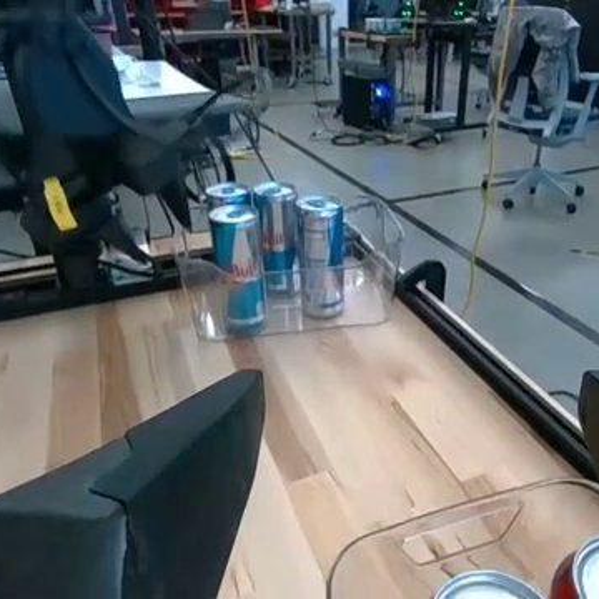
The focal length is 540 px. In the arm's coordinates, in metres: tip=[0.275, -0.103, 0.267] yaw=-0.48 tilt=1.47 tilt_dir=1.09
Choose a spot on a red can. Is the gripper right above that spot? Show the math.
Red can: at (598, 573)
Going straight down, the gripper lands: below the picture
Error right in the picture ≈ 0.090 m
Error up in the picture ≈ 0.069 m
Picture right, in the arm's axes = (cos(yaw), sin(yaw)) = (cos(-0.48), sin(-0.48)) = (0.887, -0.462)
Picture up, in the arm's axes = (-sin(yaw), cos(yaw)) = (0.462, 0.887)
Move = error right × picture right + error up × picture up = 0.090 × (0.887, -0.462) + 0.069 × (0.462, 0.887) = (0.112, 0.020) m
New position = tip + move = (0.275, -0.103) + (0.112, 0.020) = (0.387, -0.083) m
Distance to move = √(0.112² + 0.020²) = 0.114 m
Lined up (within 0.02 m)? 0.114 ≥ 0.02, so no
